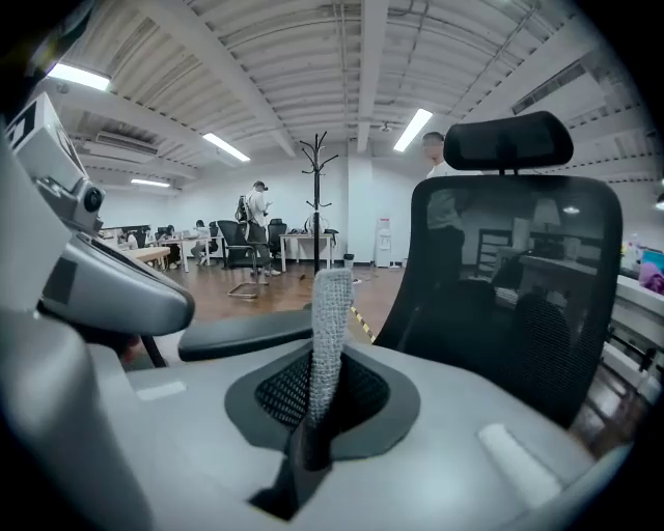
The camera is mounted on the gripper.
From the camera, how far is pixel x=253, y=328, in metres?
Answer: 0.2 m from the camera.
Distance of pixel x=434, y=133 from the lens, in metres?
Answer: 0.9 m from the camera.
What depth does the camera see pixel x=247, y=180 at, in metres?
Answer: Estimated at 3.5 m.
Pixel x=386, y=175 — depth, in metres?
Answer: Close to 3.2 m.
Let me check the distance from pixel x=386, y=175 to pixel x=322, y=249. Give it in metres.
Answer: Looks like 2.3 m.
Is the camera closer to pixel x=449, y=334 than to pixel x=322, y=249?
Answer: yes
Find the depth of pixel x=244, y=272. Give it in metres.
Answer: I'd say 2.9 m.
